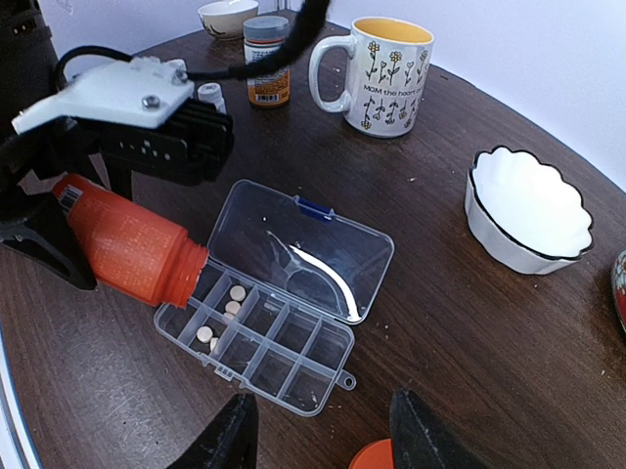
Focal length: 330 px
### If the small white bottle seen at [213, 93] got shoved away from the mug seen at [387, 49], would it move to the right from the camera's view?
No

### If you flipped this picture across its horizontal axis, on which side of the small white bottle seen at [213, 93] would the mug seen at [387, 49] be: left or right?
Right

